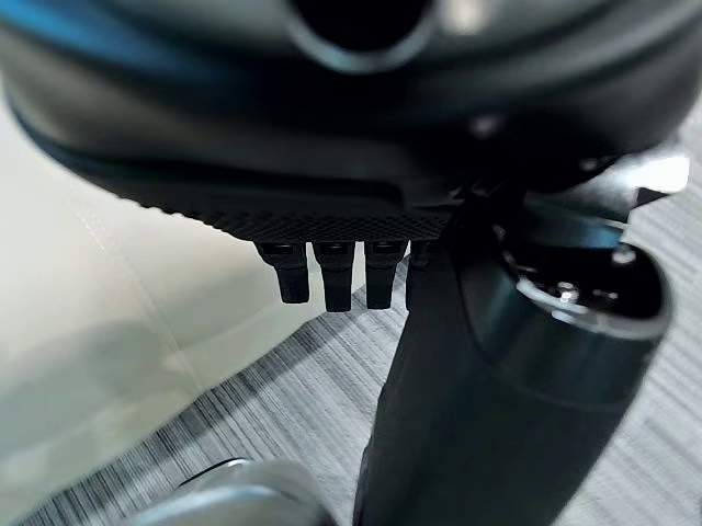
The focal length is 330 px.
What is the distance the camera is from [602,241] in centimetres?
6.1

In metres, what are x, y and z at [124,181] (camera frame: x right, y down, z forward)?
(-0.045, -0.018, 0.062)

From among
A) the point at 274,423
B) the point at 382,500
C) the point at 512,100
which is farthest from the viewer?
the point at 274,423

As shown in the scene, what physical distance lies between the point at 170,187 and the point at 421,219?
2.08 inches

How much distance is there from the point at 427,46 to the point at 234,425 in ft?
2.02

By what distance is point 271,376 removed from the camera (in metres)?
0.60

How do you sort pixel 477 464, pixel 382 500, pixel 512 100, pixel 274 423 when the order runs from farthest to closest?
pixel 274 423
pixel 382 500
pixel 477 464
pixel 512 100

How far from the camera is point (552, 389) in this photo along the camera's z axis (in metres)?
0.06

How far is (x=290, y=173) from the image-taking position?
6.1 centimetres

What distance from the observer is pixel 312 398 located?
0.60 meters

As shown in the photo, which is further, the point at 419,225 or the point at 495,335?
the point at 419,225

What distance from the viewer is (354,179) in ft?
0.20

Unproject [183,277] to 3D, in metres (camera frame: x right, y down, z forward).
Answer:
(-0.188, 0.002, 0.343)

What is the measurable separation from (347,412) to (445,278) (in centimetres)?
58.2

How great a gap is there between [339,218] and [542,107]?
0.04 metres

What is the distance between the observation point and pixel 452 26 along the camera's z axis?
42 millimetres

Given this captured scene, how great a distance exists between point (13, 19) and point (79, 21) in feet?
0.04

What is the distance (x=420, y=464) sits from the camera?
0.277 ft

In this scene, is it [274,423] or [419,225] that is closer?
[419,225]

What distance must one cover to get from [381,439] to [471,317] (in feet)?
0.19

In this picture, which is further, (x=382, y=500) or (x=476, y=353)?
(x=382, y=500)

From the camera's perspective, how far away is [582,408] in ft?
0.20

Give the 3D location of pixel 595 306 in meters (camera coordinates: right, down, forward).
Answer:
(0.043, 0.006, 0.063)
